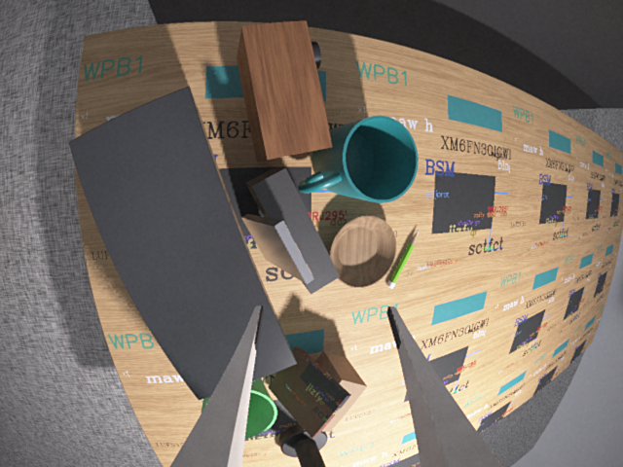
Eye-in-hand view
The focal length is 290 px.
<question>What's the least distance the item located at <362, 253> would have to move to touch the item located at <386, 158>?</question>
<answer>roughly 0.027 meters</answer>
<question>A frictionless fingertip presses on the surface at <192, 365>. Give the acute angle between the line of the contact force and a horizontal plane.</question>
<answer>roughly 90°</answer>
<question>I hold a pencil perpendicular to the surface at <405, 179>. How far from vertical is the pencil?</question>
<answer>roughly 89°</answer>
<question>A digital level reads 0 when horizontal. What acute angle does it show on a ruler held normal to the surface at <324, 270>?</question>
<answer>roughly 90°</answer>
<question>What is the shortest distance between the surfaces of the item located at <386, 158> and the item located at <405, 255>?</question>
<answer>roughly 0.111 meters</answer>
